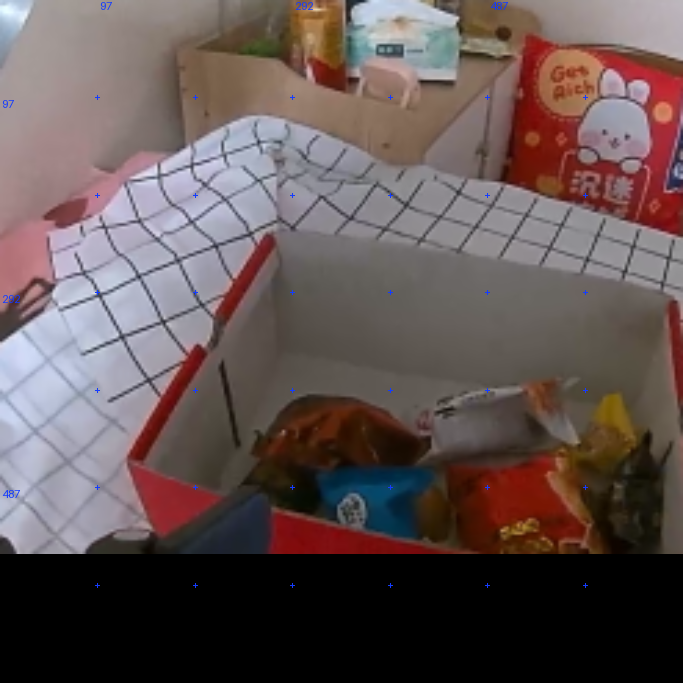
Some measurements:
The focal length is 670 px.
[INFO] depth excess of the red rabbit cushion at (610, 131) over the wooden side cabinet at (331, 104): 291 millimeters
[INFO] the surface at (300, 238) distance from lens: 454 millimeters
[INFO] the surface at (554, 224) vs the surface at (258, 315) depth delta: 211 millimeters
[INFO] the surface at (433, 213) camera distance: 670 millimeters
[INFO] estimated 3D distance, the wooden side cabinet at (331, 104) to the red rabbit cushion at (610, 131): 543 millimeters
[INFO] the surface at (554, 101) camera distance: 1069 millimeters
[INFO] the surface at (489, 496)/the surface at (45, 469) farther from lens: the surface at (45, 469)
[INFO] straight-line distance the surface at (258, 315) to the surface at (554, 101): 810 millimeters
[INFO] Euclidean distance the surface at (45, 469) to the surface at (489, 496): 295 millimeters
